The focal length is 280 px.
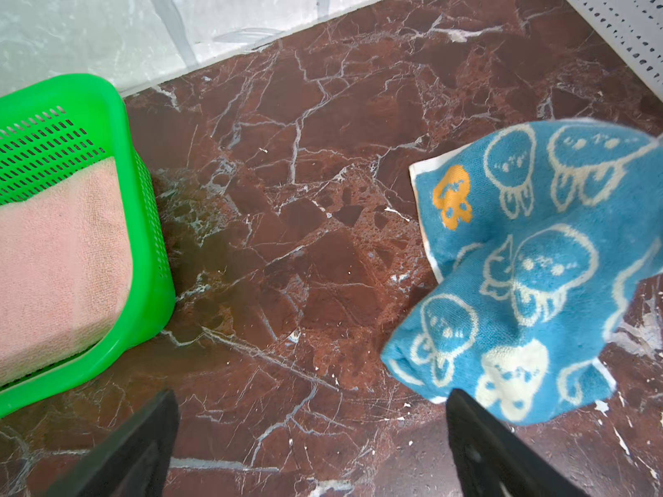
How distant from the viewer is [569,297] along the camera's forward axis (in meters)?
0.178

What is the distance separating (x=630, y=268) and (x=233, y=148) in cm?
34.8

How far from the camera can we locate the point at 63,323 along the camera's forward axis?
0.232m

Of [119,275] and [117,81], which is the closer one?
[119,275]

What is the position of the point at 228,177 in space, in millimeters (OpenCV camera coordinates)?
(-120, -77, 316)

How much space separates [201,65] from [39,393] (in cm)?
38.6

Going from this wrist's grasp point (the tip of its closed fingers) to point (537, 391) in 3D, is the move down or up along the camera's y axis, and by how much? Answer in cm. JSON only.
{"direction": "down", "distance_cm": 3.6}

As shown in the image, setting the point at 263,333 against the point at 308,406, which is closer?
the point at 308,406

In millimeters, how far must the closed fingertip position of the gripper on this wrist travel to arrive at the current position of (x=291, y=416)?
172

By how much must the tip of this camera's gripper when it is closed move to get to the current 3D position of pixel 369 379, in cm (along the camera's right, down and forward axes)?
(3.9, 5.6, 15.3)

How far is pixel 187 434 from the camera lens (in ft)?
0.782

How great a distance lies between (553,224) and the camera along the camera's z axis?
0.185 meters

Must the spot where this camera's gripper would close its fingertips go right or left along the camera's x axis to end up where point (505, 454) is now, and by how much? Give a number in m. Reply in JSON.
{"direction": "right", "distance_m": 0.048}

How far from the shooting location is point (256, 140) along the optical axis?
0.330 metres

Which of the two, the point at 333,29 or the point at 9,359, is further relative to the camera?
the point at 333,29

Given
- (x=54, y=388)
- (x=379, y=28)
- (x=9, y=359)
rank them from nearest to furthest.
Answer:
(x=54, y=388) → (x=9, y=359) → (x=379, y=28)

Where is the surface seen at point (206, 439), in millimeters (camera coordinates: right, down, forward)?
(-110, 155, 237)

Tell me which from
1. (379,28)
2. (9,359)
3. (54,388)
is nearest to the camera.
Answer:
(54,388)

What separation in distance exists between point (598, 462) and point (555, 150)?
219 millimetres

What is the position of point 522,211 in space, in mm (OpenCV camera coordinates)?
(140, -26, 217)

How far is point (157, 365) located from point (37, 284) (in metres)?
0.134

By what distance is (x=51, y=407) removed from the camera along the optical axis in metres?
0.249

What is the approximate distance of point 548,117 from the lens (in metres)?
0.319

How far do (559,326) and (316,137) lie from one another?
27.1 cm

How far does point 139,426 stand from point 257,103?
35.1 cm

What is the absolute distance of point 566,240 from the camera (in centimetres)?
17.4

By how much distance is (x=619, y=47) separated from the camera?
337 millimetres
